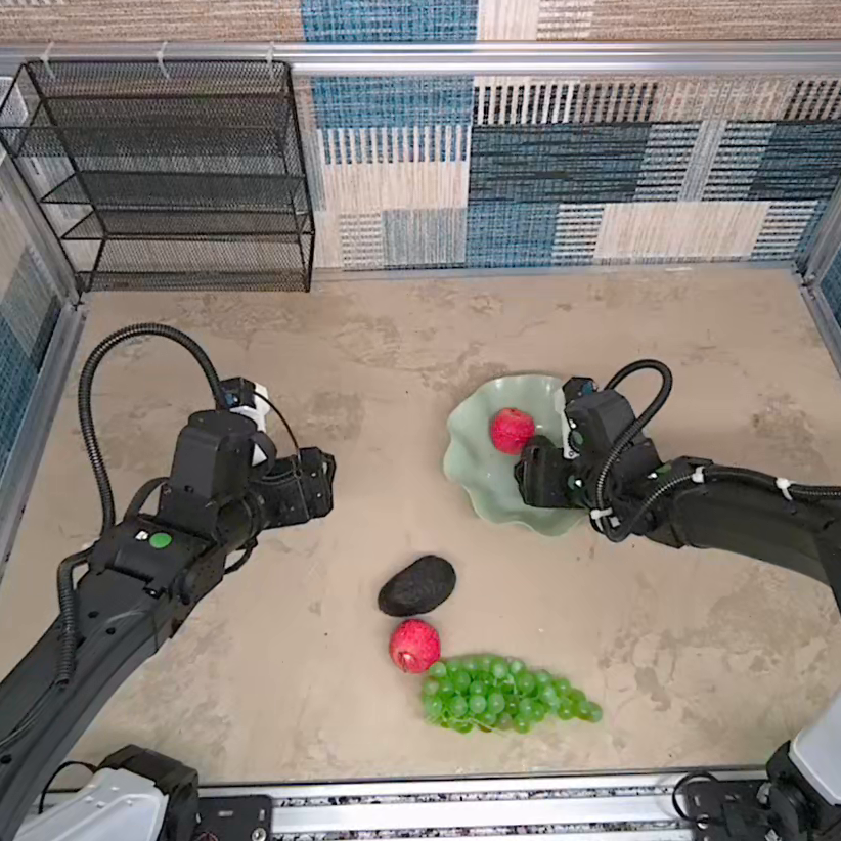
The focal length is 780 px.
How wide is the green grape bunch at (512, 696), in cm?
7.2
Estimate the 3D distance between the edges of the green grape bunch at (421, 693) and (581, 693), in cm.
17.1
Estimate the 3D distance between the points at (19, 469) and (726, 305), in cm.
105.7
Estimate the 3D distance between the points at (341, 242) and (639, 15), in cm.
53.3
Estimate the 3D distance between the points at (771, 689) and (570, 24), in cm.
80.2
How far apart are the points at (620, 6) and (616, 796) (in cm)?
88.3
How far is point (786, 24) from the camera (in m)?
0.963
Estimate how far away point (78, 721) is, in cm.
49.0
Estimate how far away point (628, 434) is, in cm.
75.1
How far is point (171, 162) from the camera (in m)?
1.114
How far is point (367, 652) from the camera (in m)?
0.864
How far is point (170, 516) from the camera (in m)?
0.621
